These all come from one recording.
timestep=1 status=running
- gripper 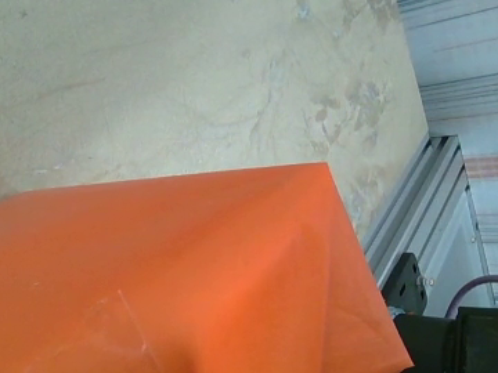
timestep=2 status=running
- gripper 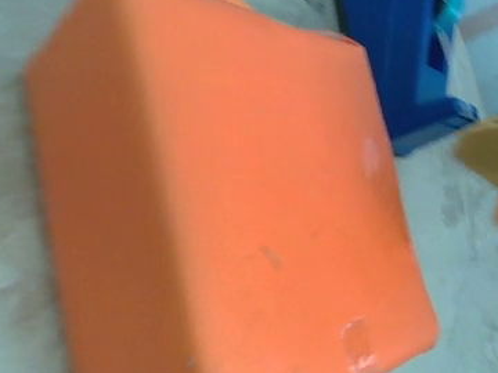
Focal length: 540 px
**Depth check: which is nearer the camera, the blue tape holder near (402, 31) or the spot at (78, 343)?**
The spot at (78, 343)

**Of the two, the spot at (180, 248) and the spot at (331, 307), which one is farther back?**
The spot at (331, 307)

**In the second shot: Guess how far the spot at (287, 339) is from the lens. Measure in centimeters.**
17.0 cm

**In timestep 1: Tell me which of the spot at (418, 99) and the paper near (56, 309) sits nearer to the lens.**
The paper near (56, 309)

